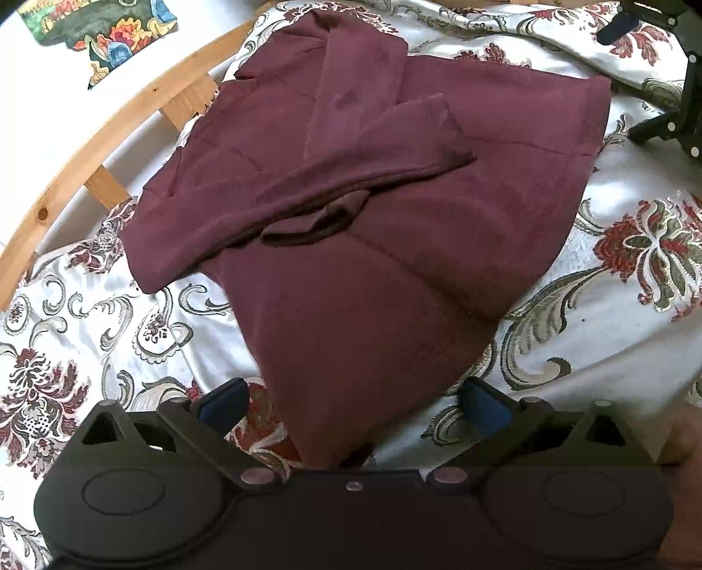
Relative to the camera, is the maroon sweater at (x=394, y=219) nearer than the curved wooden bed rail at (x=109, y=131)? Reply YES or NO.

YES

Estimate the real-world distance between the curved wooden bed rail at (x=109, y=131) and the maroon sweater at (x=394, y=219). (Unit: cm) Leave out the unit.

52.7

How far is the surface at (x=280, y=443) from where the picture was taken, in cm? Leave out the unit.

14.9

Of the floral bedspread at (x=614, y=285) and the surface at (x=569, y=77), which lies nearer to the camera?

floral bedspread at (x=614, y=285)

Need to know the nearer one: the surface at (x=415, y=41) or the surface at (x=533, y=276).

surface at (x=533, y=276)

So which is further, the surface at (x=564, y=345) or the surface at (x=529, y=429)?

surface at (x=564, y=345)

